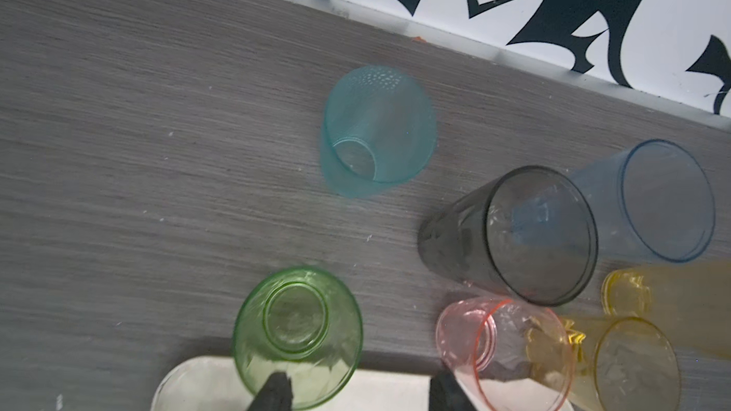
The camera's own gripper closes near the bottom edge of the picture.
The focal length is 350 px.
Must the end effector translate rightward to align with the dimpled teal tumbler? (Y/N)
Y.

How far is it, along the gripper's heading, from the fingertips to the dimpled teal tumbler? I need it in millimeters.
About 263 mm, forward only.

